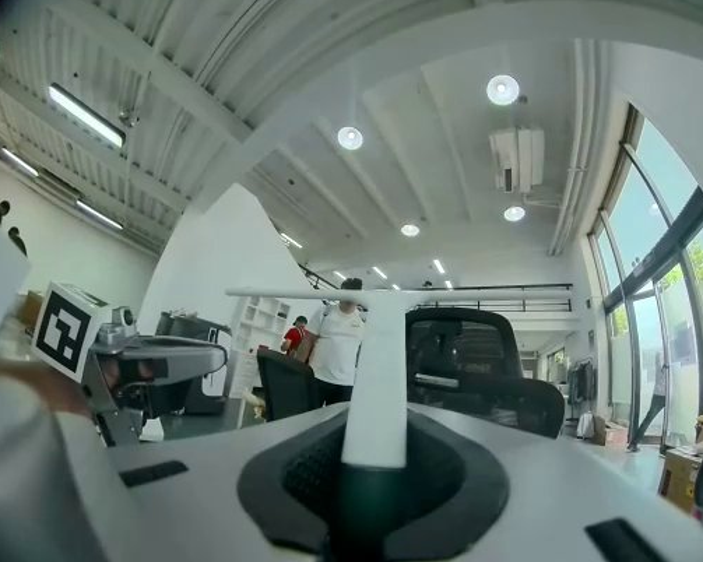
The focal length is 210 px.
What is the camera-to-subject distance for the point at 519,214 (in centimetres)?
375.6

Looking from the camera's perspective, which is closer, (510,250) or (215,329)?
(215,329)

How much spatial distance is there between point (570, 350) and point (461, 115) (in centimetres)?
562.9

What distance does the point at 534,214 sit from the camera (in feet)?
13.016

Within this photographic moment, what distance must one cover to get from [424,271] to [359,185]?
119.21 inches

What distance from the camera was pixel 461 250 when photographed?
209.05 inches

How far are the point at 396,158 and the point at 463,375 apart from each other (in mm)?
5067

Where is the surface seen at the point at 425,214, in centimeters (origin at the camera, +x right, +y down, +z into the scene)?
(205.3, -191.0, 564.1)

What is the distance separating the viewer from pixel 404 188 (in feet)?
16.811

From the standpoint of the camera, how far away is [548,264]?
12.920 feet

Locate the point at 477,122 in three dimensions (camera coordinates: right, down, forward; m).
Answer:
(2.165, -2.956, 2.971)

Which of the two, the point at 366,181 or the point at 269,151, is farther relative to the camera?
the point at 366,181

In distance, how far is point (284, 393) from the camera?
77.8 centimetres

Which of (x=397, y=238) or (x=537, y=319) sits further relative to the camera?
(x=397, y=238)

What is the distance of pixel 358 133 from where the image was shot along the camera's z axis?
3.544 metres

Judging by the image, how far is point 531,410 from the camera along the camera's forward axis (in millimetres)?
277

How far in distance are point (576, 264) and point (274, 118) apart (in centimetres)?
595.4
